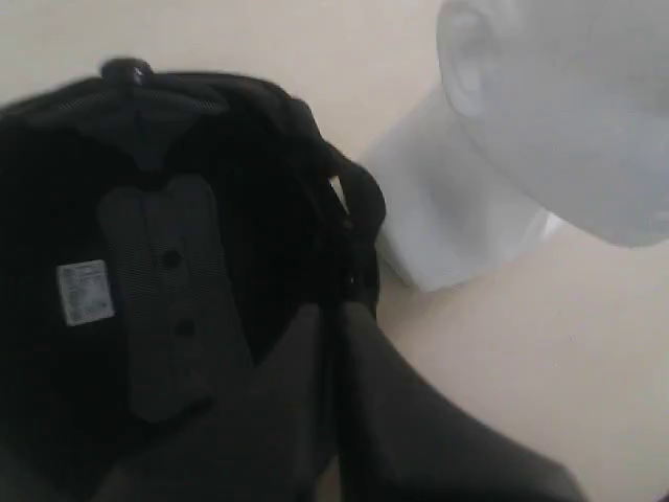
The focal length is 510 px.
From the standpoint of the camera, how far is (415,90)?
1.634 ft

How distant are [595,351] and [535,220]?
0.412 feet

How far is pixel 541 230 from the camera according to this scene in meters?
0.377

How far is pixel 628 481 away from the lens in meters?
0.361

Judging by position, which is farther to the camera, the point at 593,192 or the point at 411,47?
the point at 411,47

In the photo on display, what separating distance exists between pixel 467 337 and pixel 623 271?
14.4cm

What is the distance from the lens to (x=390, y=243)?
14.97 inches

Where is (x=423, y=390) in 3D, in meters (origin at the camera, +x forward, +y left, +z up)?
(0.079, -0.014, -0.025)

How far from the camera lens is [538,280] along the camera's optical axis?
16.50 inches

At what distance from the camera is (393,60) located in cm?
51.3

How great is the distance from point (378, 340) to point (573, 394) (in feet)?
1.148

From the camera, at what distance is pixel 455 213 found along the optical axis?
34.2 cm

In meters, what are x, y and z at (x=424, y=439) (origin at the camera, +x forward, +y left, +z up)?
(0.063, -0.011, -0.026)

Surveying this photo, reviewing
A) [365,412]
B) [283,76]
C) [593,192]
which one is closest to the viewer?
[365,412]

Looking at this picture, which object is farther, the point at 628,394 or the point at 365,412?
the point at 628,394

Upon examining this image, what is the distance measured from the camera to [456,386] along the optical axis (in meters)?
0.384

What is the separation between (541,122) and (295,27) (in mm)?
378
